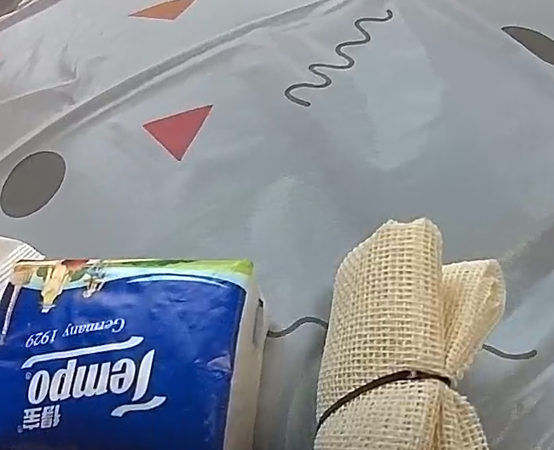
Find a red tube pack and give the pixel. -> not in the image
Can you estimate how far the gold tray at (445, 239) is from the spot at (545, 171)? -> not visible
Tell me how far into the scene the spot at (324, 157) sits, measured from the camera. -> 17.4 cm
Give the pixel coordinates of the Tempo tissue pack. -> (127, 375)
